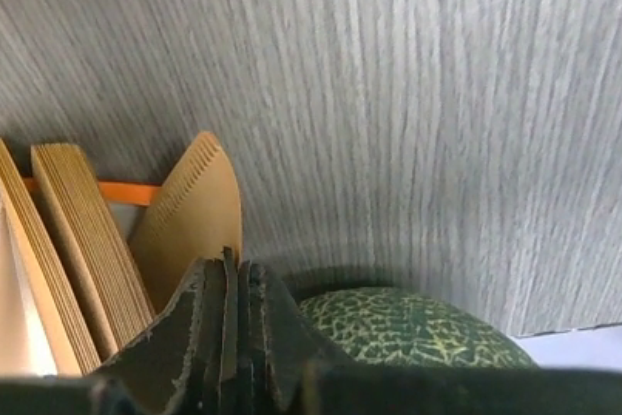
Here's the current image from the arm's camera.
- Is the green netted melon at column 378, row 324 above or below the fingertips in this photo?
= below
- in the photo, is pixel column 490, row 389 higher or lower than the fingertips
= lower
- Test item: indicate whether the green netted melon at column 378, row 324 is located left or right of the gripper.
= right
